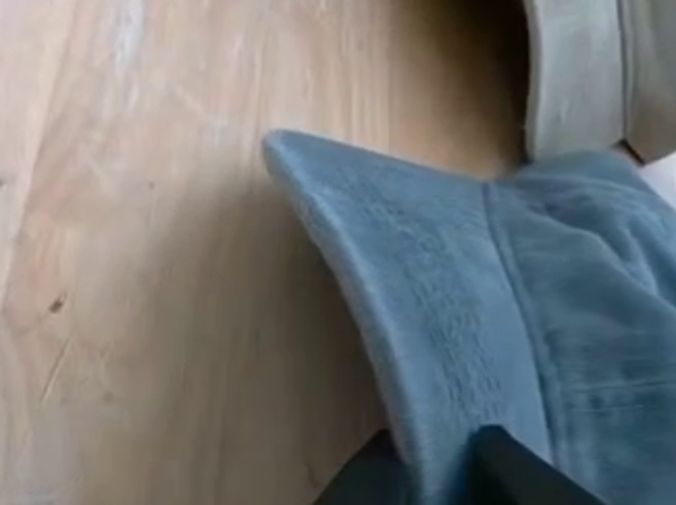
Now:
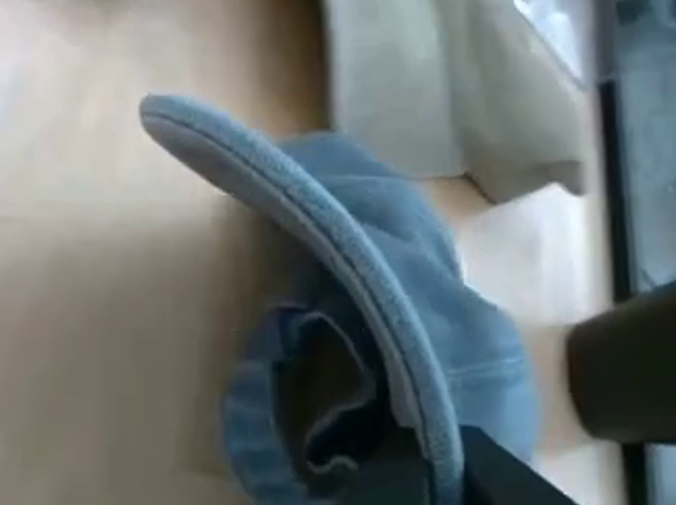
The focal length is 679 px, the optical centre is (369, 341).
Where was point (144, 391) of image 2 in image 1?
[329, 391]
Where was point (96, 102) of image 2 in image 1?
[236, 39]
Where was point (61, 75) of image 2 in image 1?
[194, 6]
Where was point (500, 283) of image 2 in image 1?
hidden
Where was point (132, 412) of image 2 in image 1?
[319, 418]
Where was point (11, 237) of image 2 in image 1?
[163, 205]
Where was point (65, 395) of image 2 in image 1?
[245, 402]
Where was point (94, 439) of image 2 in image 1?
[283, 456]
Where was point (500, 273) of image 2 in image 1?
hidden
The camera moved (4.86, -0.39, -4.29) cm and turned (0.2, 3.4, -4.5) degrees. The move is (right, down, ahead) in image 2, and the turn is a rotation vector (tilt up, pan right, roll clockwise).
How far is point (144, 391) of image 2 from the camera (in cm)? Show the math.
Match in image 1: (329, 391)
Lens distortion: small
Corrected for the turn = (329, 391) rotated by (-0.2, -3.4, 4.5) degrees = (284, 389)
Disparity in x = 284 - 144 = 140 px
Pixels from centre = 284 - 369 = -85 px
Depth = (focal length * move right - pixels from centre * move ahead) / disparity = (679 * 4.86 - (-85) * (-4.29)) / 140 = (3299.94 - 364.65) / 140 = 2935.29 / 140 = 21.0 cm
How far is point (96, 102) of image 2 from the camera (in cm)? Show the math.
Match in image 1: (236, 39)
Lens distortion: small
Corrected for the turn = (236, 39) rotated by (-0.2, -3.4, 4.5) degrees = (218, 27)
Disparity in x = 218 - 96 = 122 px
Pixels from centre = 218 - 369 = -151 px
Depth = (focal length * move right - pixels from centre * move ahead) / disparity = (679 * 4.86 - (-151) * (-4.29)) / 122 = (3299.94 - 647.79) / 122 = 2652.15 / 122 = 21.7 cm
